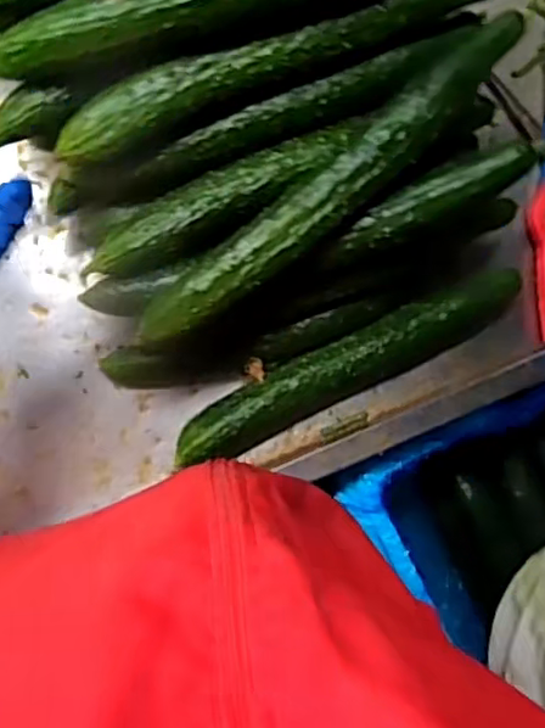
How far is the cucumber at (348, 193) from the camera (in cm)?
40.6
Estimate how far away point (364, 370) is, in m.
0.48
